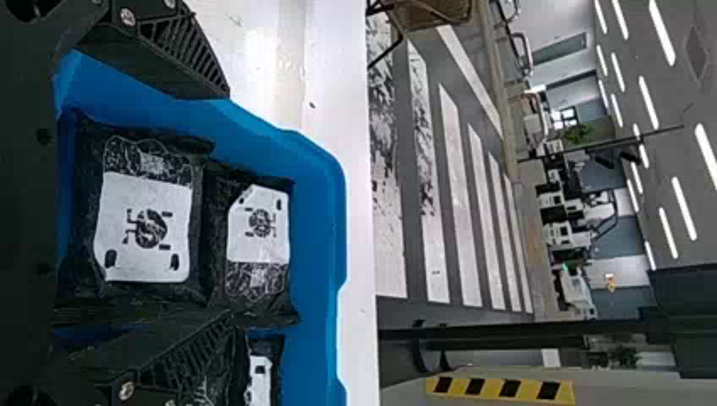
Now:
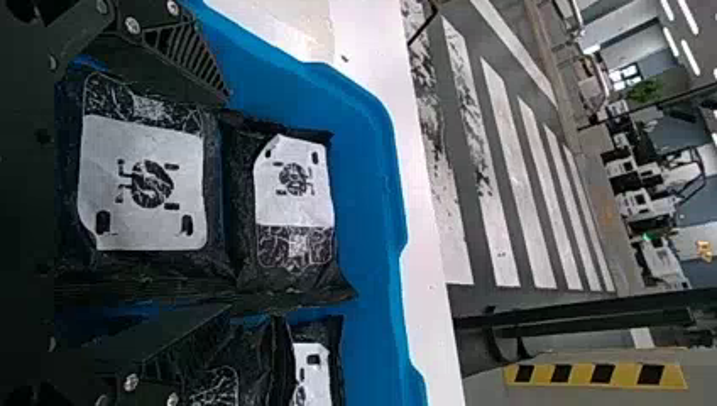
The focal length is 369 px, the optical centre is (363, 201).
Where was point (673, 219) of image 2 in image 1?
[589, 251]
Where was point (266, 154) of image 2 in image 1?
[240, 201]
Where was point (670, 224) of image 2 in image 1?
[585, 256]
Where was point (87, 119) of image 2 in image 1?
[106, 175]
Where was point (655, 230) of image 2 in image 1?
[572, 261]
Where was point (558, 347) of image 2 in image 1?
[477, 362]
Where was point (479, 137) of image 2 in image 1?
[428, 159]
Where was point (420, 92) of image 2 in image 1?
[378, 109]
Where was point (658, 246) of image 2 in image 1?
[573, 274]
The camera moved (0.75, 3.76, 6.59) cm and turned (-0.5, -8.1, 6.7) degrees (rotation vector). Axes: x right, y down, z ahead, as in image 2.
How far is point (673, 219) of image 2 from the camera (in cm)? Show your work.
Same point in image 1: (589, 251)
Lens distortion: small
Without the rotation = (589, 251) rotated by (0.5, 8.1, -6.7) degrees = (673, 220)
Shift in y = 220 − 219 = 1 px, too small to triangulate
Depth by eye ≈ 607.3 cm
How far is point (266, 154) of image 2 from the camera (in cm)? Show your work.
Same point in image 1: (240, 201)
Lens distortion: small
Without the rotation = (240, 201) rotated by (0.5, 8.1, -6.7) degrees = (296, 209)
Shift in y = 209 − 154 = 55 px
Pixels from centre = 209 − 201 = 8 px
Depth = (focal length × move down − pixels from centre × move ahead) ÷ shift = (369 × 3.76 − 8 × 6.59) ÷ 55 = (1387.44 − 52.72) ÷ 55 = 1334.72 ÷ 55 = 24.3 cm
